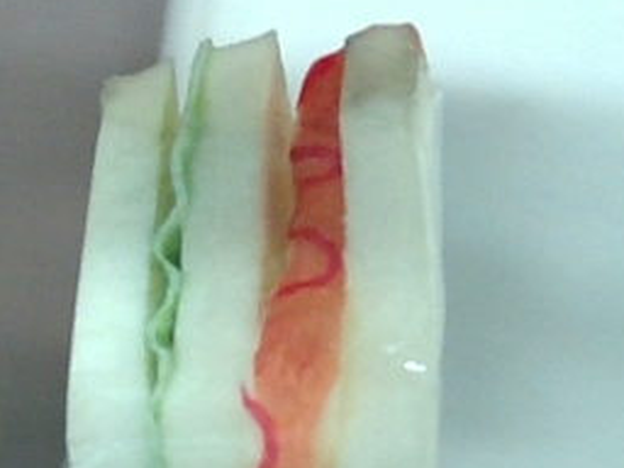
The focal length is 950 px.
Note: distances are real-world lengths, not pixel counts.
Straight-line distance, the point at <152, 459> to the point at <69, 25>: 17 centimetres.
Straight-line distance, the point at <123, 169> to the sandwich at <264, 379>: 4 centimetres.
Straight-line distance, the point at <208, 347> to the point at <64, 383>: 17 centimetres.
